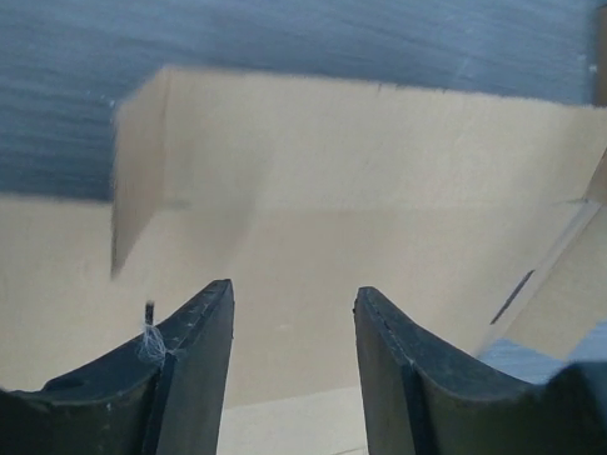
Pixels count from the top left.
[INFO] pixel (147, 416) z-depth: 6.8 cm
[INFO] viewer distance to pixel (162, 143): 18.7 cm
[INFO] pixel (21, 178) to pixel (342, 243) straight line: 19.1 cm
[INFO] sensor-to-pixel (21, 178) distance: 28.4 cm
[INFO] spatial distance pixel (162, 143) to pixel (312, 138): 6.4 cm
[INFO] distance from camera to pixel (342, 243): 26.0 cm
